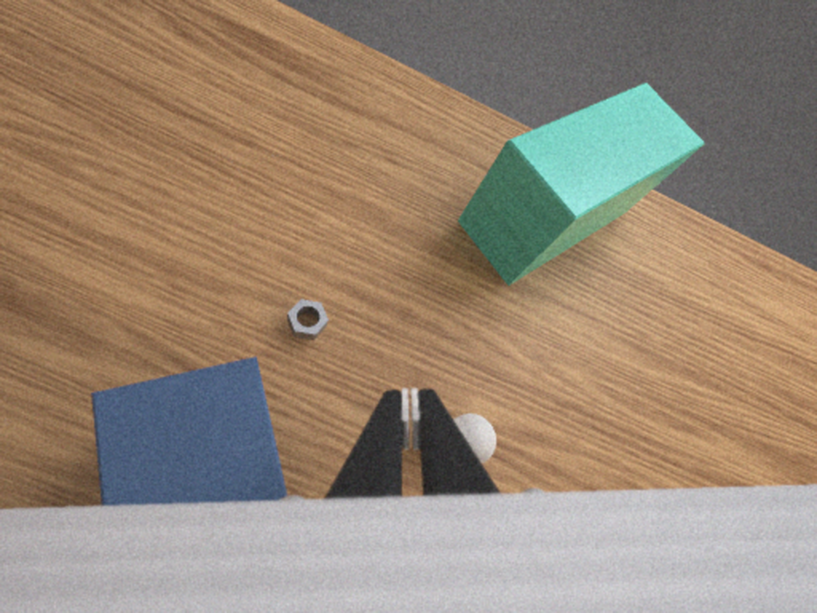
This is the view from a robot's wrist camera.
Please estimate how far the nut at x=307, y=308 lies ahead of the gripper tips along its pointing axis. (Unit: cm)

Something like 8.2 centimeters.

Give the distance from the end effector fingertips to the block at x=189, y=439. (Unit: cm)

6.6 centimeters.

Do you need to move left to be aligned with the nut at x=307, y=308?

Yes.

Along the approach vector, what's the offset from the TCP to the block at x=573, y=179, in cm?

Roughly 9.0 centimeters.

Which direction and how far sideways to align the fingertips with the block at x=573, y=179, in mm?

From here, 76 millimeters to the right.

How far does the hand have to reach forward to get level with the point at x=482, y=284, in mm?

122 millimeters forward.

